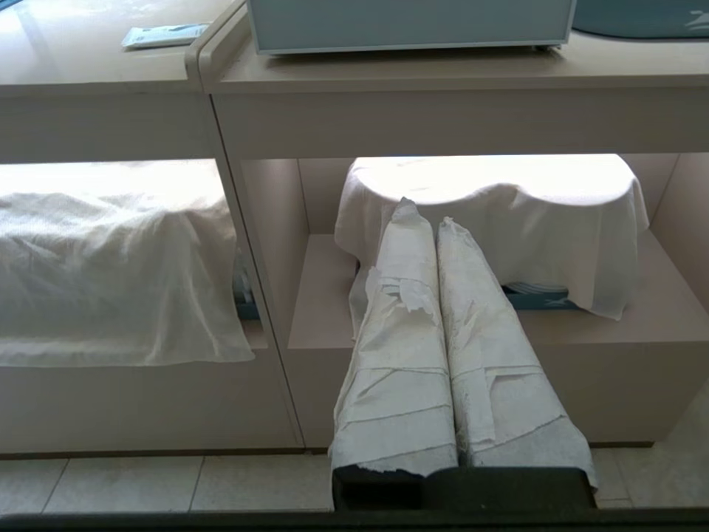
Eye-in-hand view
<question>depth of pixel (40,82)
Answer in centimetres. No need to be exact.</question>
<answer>approximately 60 cm</answer>
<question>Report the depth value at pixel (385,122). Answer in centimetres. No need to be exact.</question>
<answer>approximately 60 cm</answer>
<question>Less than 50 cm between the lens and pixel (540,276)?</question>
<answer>no</answer>
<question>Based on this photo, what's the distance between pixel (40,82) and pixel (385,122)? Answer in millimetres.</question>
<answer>approximately 412 mm</answer>
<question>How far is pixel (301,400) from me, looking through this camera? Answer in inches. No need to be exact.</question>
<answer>approximately 41 in</answer>
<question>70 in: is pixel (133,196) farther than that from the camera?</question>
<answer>no</answer>
